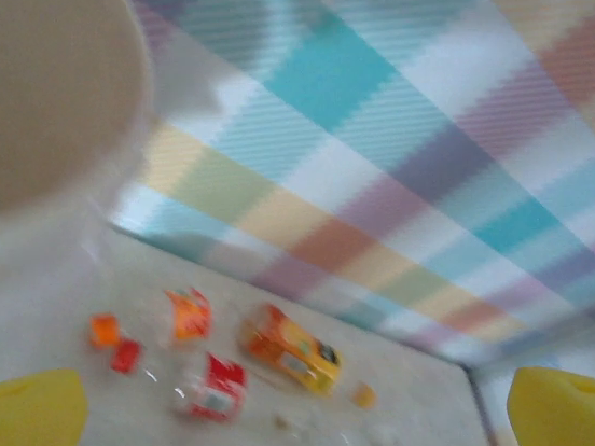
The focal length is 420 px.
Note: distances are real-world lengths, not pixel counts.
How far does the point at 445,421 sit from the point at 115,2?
78.5 centimetres

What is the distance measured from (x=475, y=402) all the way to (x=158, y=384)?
69.2 centimetres

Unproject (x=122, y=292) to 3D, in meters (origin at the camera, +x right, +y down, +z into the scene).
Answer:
(-0.192, 0.076, 0.459)

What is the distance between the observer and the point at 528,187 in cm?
51.3

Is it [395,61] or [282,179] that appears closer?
[395,61]

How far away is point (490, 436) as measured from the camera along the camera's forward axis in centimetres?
85.1

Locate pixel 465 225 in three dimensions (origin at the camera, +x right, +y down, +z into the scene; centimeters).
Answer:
(22.0, 0.4, 55.7)

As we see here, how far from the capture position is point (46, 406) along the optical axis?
0.079m

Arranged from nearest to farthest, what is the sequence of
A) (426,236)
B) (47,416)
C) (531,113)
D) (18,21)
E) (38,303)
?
(47,416) < (18,21) < (38,303) < (531,113) < (426,236)

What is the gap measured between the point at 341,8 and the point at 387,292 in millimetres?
444

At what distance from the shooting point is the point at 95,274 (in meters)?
0.449

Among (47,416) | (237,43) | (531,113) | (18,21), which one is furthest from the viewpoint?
(531,113)

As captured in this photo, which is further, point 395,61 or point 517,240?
point 517,240

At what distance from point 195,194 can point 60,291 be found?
0.554 feet

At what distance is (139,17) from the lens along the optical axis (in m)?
0.332

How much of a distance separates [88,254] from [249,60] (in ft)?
0.888

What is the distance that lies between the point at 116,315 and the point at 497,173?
44.8cm

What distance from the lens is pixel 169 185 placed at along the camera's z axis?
46.4cm

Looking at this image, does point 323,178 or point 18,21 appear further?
point 323,178

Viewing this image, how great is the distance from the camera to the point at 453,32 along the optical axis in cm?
36.2

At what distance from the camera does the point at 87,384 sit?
384 mm

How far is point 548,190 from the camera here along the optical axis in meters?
0.519

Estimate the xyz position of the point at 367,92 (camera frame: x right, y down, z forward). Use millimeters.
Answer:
(65, -122, 398)
